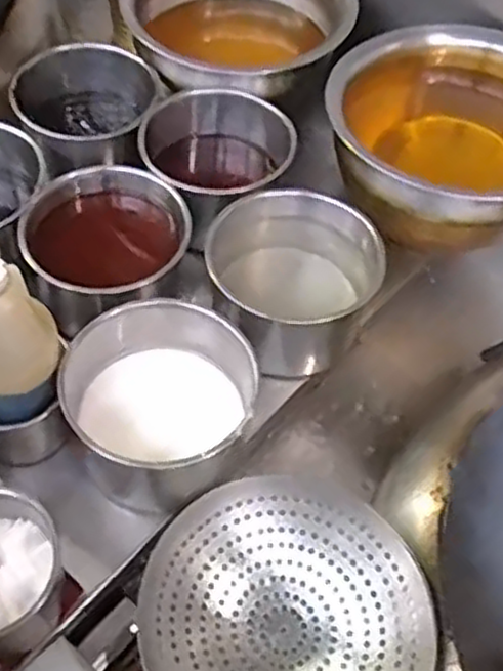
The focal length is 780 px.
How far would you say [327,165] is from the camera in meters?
1.004

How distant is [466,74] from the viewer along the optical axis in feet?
2.911

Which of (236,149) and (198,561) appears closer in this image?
(198,561)

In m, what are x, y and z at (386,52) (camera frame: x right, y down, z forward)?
(0.146, -0.312, 0.875)

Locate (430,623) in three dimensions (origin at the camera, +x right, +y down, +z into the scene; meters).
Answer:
(0.140, 0.231, 0.660)

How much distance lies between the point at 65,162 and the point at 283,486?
44.7 cm

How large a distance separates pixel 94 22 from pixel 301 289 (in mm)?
726

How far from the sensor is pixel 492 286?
952mm

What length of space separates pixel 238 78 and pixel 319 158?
155mm

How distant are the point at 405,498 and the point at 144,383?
0.262 metres

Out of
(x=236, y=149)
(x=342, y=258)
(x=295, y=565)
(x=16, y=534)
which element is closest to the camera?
(x=16, y=534)

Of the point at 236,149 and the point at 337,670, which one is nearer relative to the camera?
the point at 337,670

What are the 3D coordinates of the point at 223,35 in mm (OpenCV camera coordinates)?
(-40, -413, 1058)

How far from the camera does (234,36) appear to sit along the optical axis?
1.058m

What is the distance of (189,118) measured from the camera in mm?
884

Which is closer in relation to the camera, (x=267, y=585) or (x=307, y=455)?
(x=267, y=585)

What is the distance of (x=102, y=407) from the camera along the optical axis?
733 mm

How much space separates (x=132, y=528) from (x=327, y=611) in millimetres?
186

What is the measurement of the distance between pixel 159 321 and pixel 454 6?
604 millimetres

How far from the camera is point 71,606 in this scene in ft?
2.170

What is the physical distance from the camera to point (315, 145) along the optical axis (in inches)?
38.88

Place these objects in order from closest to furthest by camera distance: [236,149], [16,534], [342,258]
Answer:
[16,534]
[342,258]
[236,149]

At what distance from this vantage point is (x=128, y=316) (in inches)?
27.91
